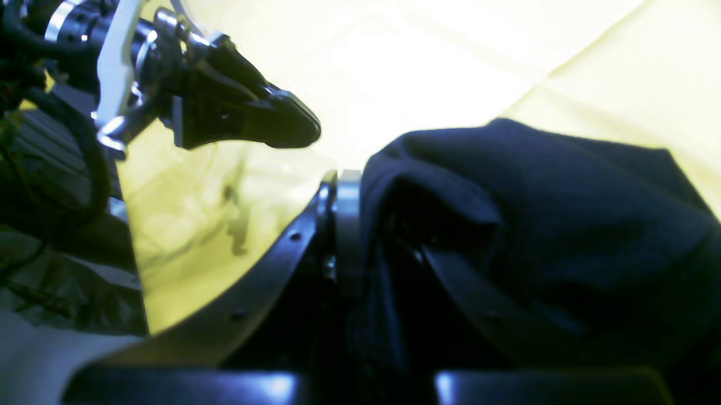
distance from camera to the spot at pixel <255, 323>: 5.4 cm
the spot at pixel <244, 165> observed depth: 32.0 cm
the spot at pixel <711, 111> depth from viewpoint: 22.6 cm
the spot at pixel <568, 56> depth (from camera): 28.1 cm
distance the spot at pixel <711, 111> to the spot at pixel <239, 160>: 40.5 cm
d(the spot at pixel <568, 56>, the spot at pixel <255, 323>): 34.5 cm
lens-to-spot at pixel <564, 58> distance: 28.1 cm
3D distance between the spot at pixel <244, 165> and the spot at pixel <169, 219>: 9.3 cm
